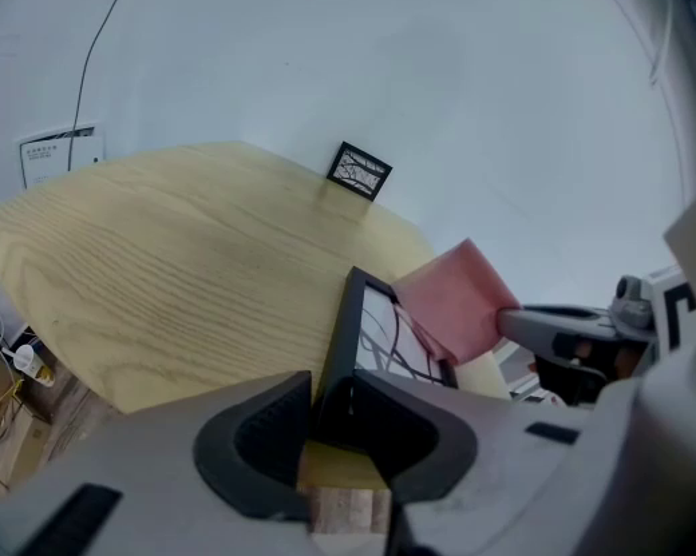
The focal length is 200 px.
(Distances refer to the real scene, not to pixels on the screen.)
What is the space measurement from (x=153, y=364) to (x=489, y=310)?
0.248 meters

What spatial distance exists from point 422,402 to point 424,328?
12.3 centimetres

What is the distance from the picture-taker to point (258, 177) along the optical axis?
30.2 cm

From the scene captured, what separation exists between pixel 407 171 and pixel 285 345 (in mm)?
550

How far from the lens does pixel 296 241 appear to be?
21.2 cm

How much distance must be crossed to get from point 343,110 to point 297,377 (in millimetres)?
573

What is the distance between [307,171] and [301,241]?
13.87 inches

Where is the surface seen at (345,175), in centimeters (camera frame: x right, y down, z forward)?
(-0.2, -27.9, 51.1)

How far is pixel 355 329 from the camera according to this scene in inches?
5.58

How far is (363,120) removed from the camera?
1.419 ft

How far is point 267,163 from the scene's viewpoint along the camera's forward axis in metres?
0.381

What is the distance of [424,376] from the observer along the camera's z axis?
0.497 feet

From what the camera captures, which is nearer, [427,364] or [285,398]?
[285,398]

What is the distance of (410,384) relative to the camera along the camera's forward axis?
8.9cm

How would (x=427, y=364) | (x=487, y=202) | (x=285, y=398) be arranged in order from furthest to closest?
(x=487, y=202) → (x=427, y=364) → (x=285, y=398)

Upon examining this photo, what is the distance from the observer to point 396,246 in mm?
361

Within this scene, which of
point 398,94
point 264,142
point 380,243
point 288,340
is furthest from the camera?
point 264,142

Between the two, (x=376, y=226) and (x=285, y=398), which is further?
(x=376, y=226)

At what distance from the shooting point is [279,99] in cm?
39.4

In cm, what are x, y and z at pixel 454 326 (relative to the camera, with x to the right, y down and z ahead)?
(9.8, 4.5, 17.5)

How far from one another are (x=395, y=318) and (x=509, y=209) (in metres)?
0.651

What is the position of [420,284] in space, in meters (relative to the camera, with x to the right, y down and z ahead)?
(0.072, 0.006, 0.195)

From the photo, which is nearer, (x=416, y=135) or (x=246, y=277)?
(x=246, y=277)
